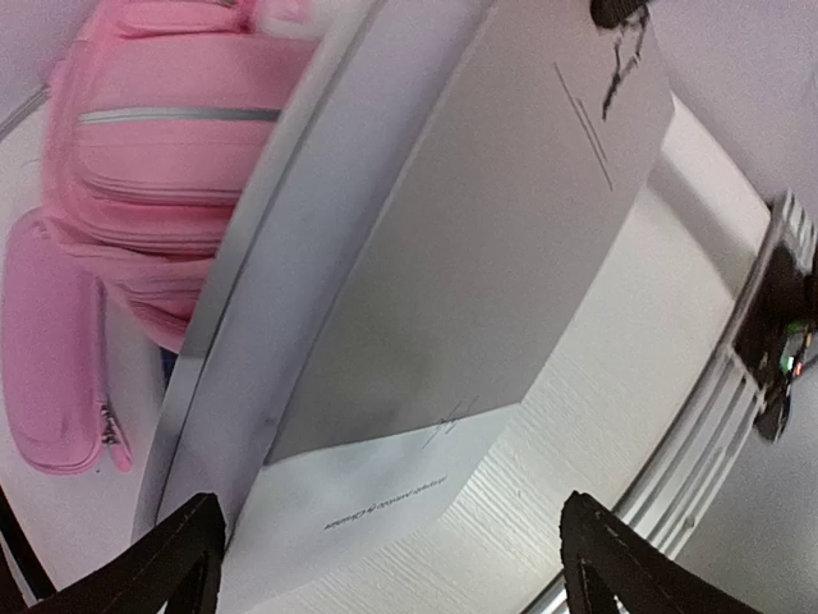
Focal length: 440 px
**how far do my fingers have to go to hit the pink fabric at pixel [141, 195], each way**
The pink fabric at pixel [141, 195] is 15.7cm to the left, 4.6cm up and 17.1cm forward.

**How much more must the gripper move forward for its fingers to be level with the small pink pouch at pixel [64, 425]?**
The small pink pouch at pixel [64, 425]: 11.7cm.

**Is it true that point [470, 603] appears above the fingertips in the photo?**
No.

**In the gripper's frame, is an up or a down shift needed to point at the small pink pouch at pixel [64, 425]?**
For pointing at the small pink pouch at pixel [64, 425], the required vertical shift in the gripper's frame is down.

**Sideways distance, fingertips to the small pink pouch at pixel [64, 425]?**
Roughly 24.4cm to the left for the small pink pouch at pixel [64, 425].

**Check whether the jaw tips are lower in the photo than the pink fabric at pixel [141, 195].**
Yes.

